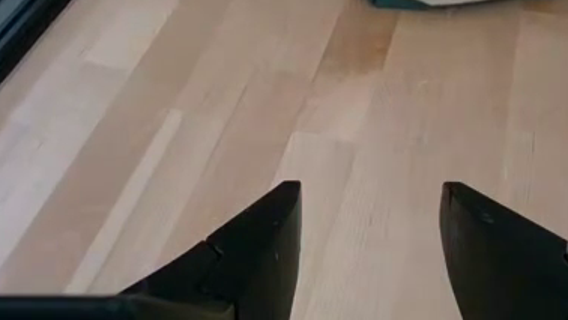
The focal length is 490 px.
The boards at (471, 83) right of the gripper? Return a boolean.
true
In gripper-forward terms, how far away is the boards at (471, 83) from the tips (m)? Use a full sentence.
In the gripper's forward direction, the gap from the tips to the boards at (471, 83) measures 0.244 metres.
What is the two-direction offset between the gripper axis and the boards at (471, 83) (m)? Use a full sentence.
To line the gripper up with the boards at (471, 83) in its own frame, it should move 0.095 metres to the right and 0.042 metres down.
